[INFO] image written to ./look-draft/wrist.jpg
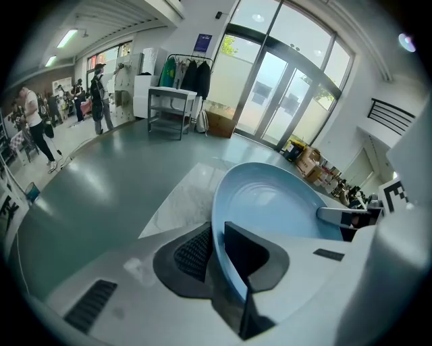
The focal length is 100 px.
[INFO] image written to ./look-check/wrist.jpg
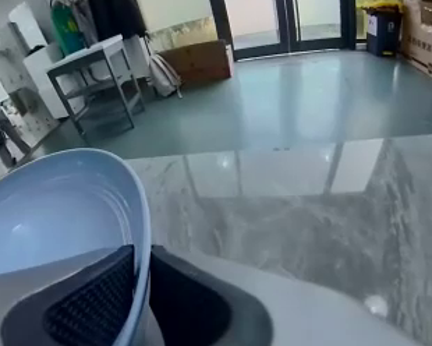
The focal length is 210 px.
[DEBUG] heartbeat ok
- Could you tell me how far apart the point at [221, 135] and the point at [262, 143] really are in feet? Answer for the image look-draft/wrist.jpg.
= 4.1
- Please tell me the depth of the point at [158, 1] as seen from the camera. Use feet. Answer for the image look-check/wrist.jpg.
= 6.2
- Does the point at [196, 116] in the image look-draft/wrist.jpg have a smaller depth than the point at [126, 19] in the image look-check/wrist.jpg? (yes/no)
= no
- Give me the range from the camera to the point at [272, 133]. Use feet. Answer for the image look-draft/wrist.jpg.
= 8.1
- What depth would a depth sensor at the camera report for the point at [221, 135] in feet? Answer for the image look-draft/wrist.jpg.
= 7.2
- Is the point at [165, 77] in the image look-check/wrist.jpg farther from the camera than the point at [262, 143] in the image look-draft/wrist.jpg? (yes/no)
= no
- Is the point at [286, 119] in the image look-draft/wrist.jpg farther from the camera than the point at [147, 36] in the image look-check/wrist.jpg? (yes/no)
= yes
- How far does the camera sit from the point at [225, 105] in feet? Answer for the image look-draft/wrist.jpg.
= 7.3
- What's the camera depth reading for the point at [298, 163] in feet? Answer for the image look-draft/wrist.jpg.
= 7.7
